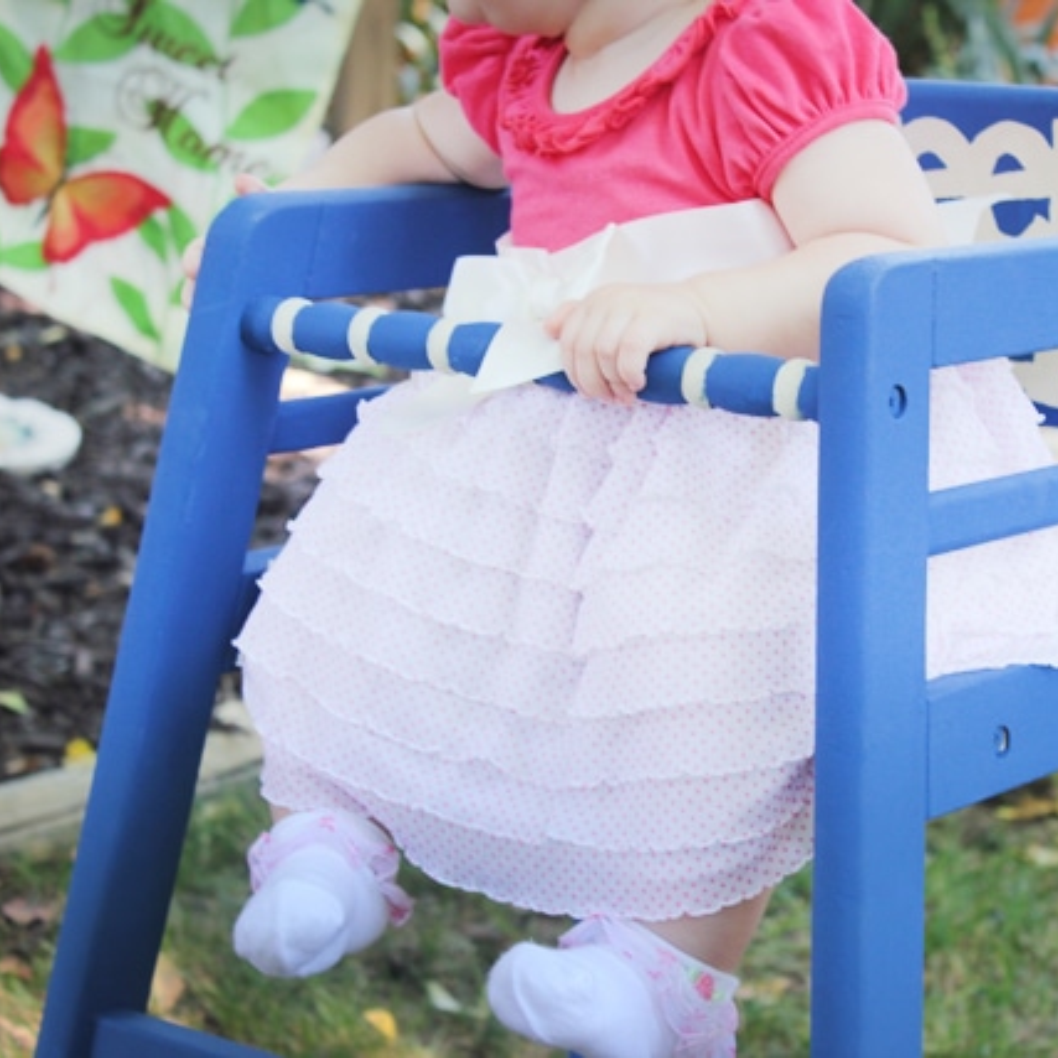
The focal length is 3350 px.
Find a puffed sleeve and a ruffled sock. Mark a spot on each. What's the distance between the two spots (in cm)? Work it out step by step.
Puffed sleeve: pixel (476, 73), depth ≈ 170.6 cm
Ruffled sock: pixel (318, 893), depth ≈ 150.7 cm
Gap in the image plane ≈ 39.9 cm
Depth gap = 170.6 - 150.7 = 19.9 cm
Total distance = √(gap in the image plane² + depth gap²) = √(39.9² + 19.9²) = 44.6 cm
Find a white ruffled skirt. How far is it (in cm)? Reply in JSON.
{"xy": [610, 640], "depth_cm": 149.0}
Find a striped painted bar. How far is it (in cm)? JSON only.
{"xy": [474, 338], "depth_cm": 151.0}
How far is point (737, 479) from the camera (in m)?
1.522
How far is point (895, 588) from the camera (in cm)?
140.5
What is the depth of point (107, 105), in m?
2.147
